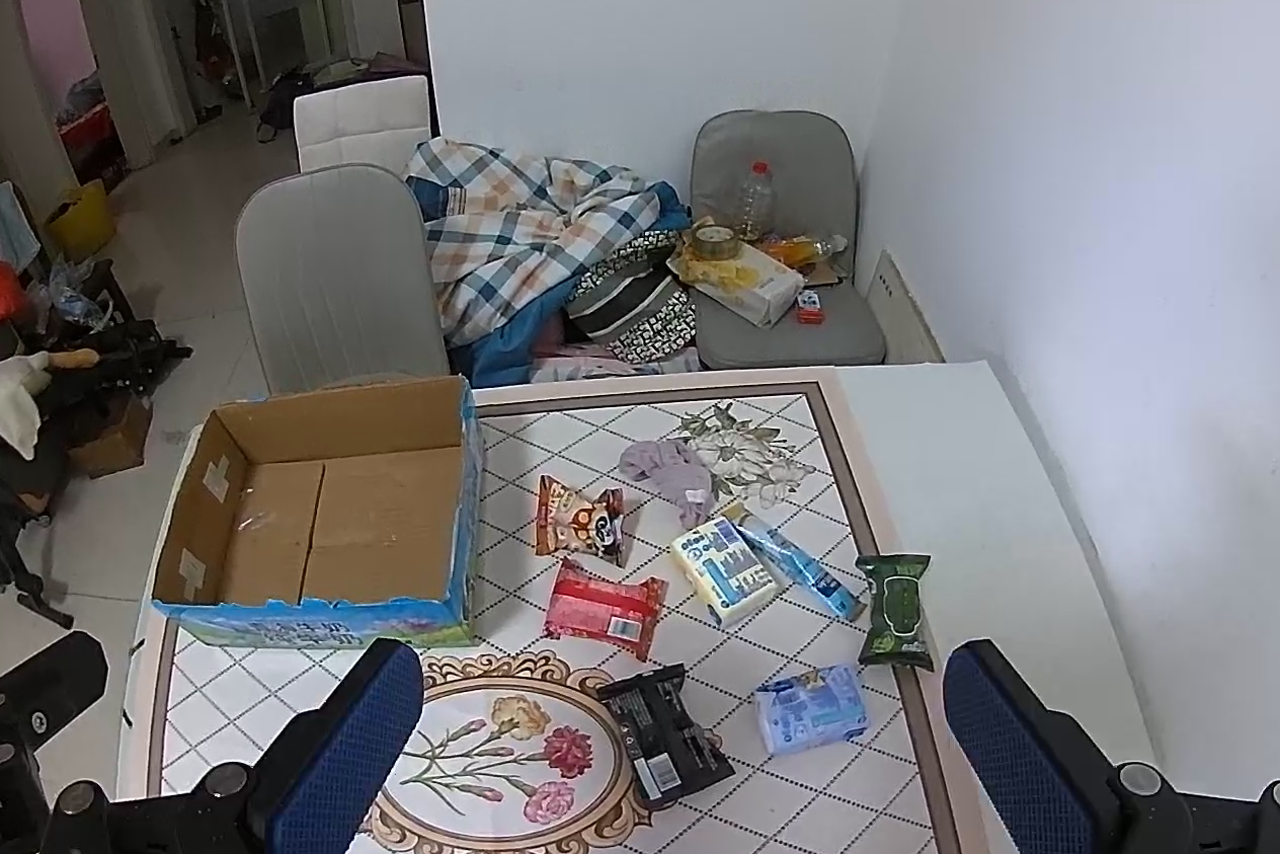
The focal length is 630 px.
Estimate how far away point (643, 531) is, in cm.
63.3
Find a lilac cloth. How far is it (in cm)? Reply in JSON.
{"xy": [666, 469], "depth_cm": 66.9}
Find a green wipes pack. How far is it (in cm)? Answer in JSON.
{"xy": [895, 611], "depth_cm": 54.8}
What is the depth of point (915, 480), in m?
0.693
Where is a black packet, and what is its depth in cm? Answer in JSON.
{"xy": [666, 735], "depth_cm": 49.9}
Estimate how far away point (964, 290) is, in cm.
94.4
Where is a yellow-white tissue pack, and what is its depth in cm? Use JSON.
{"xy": [723, 570], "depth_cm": 56.5}
